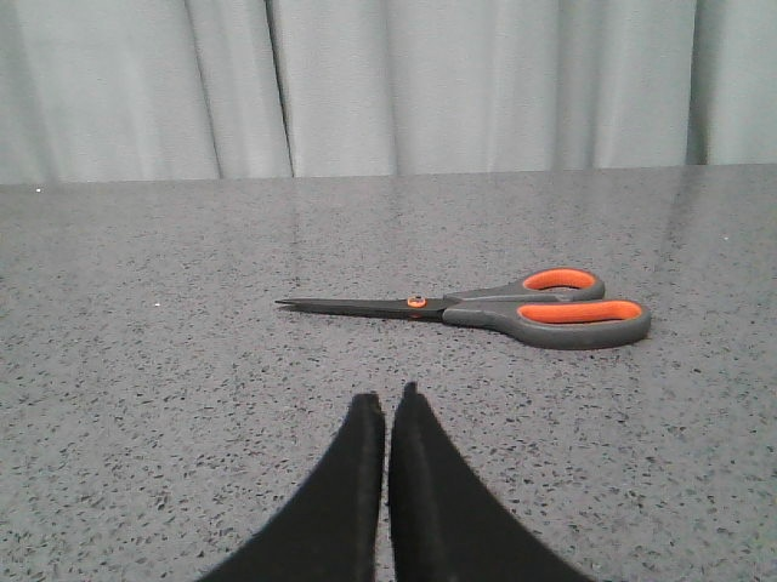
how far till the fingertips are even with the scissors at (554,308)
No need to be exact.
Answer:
19cm.
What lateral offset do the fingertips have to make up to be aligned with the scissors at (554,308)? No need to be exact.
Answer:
Right by 9cm.
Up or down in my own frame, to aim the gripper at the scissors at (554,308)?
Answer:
Down.
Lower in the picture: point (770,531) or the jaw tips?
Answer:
Point (770,531).
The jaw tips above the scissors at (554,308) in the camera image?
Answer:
No.
